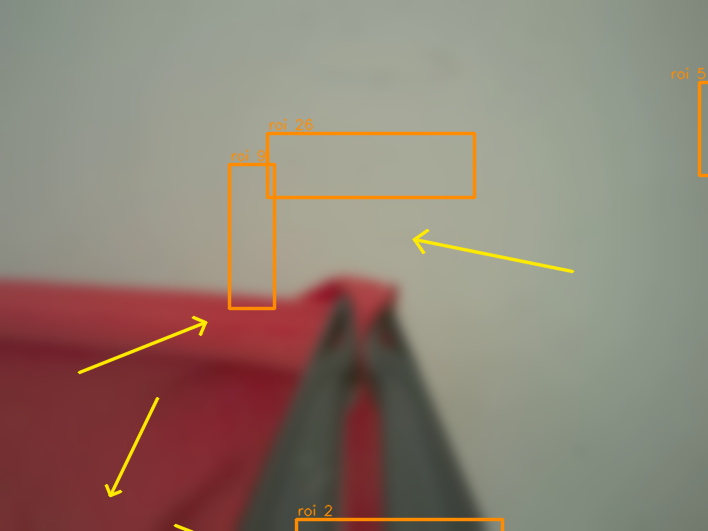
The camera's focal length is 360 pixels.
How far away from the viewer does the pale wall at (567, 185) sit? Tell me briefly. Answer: The depth is 251 mm.
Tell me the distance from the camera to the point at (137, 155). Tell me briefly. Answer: Depth: 279 mm.
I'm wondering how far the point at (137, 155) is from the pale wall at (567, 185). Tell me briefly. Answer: 314 mm
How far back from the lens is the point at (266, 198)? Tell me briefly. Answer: Somewhere near 272 mm.
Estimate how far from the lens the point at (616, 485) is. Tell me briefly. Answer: 271 mm or so.
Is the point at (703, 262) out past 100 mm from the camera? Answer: yes
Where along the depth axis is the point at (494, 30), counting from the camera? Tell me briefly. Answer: Its depth is about 268 mm.
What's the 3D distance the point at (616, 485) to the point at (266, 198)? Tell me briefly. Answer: Roughly 371 mm.
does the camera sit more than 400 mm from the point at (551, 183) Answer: no
